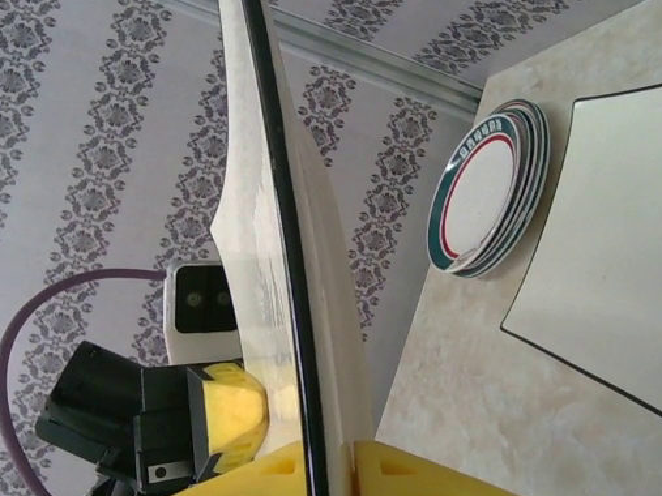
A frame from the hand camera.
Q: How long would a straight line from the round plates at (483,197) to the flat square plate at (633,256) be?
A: 211mm or so.
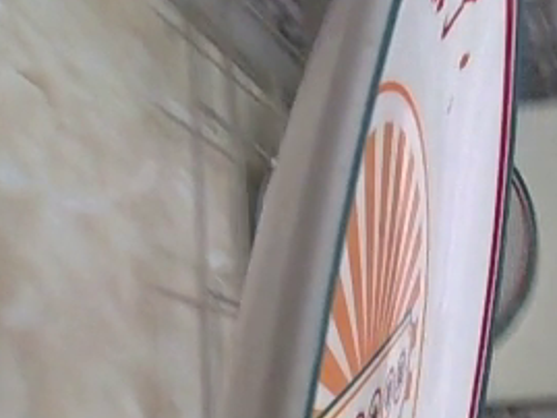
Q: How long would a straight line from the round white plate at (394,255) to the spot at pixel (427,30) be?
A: 42mm or so.
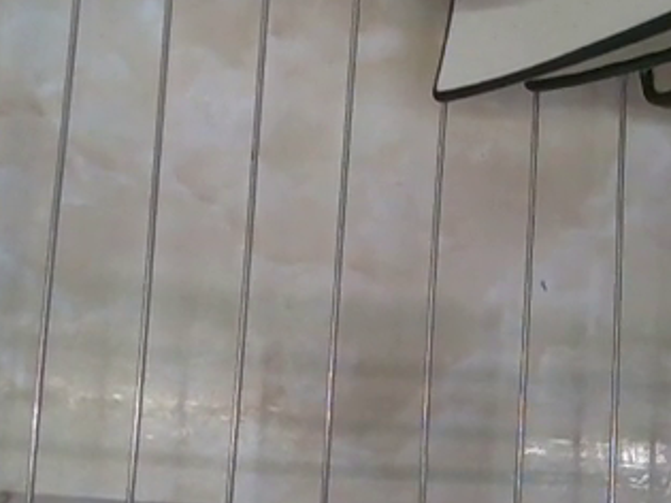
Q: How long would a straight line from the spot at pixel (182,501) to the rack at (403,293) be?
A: 102mm or so.
